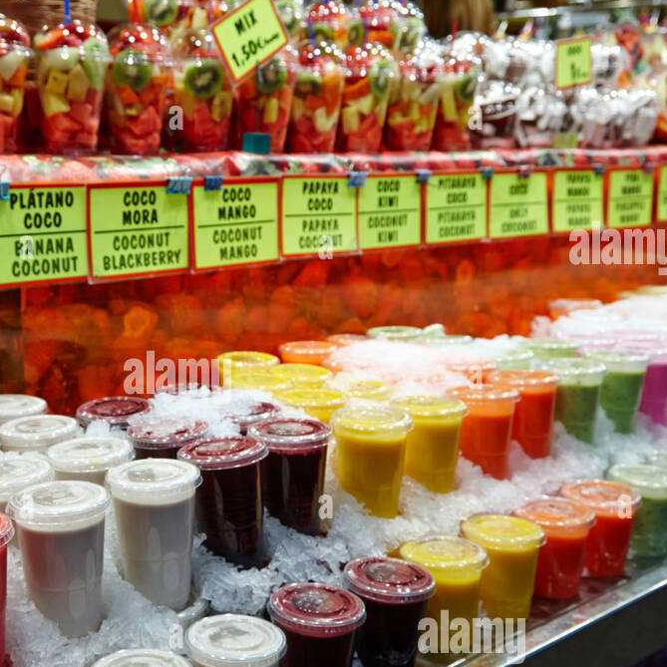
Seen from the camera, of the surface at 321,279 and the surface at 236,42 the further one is the surface at 321,279.
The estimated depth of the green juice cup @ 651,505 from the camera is 1.171 m.
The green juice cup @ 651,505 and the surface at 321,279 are 0.451 m apart.
